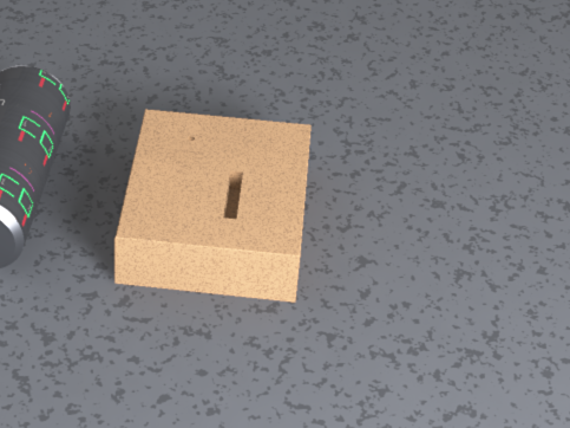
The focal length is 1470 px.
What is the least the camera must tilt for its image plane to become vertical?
41 deg
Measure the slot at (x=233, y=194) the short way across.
8 mm
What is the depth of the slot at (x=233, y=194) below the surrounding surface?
14 mm
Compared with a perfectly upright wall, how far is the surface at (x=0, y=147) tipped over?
83 deg
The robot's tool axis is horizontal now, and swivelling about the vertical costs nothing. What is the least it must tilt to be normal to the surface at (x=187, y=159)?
90 deg
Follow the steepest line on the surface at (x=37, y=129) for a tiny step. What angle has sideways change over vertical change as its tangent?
47 deg
